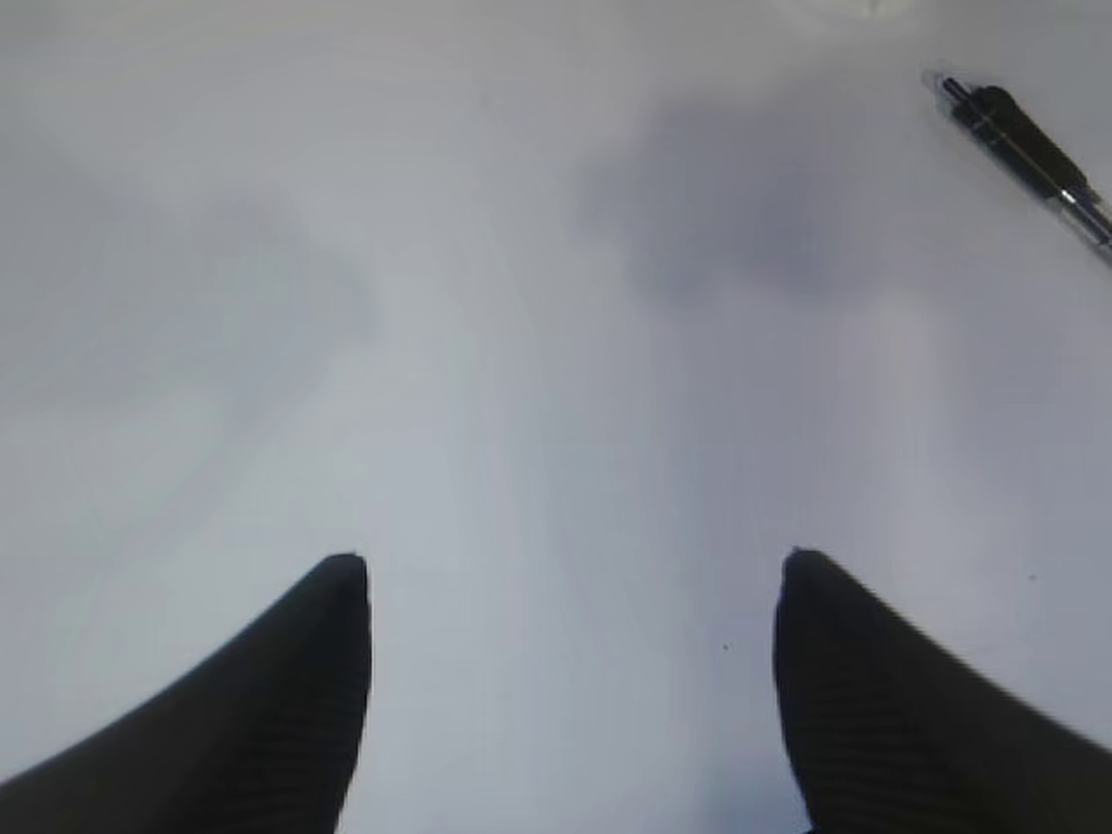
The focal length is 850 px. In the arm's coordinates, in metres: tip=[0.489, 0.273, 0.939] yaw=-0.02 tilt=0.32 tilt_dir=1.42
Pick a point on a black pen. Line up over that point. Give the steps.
Black pen: pixel (986, 112)
Going straight down, the gripper lands at: (543, 460)
Gap right in the image ~ 0.142 m
Gap up in the image ~ 0.114 m
Image right, in the arm's axes = (cos(yaw), sin(yaw)) = (cos(-0.02), sin(-0.02)) = (1.000, -0.020)
Image up, in the arm's axes = (-sin(yaw), cos(yaw)) = (0.020, 1.000)
Move = gap right * image right + gap up * image up = 0.142 * (1.000, -0.020) + 0.114 * (0.020, 1.000) = (0.144, 0.111) m
Target = tip + move = (0.489, 0.273) + (0.144, 0.111) = (0.633, 0.384) m
Distance to move = sqrt(0.144**2 + 0.111**2) = 0.182 m
Lined up to begin with (within 0.02 m)? 0.182 >= 0.02, so no
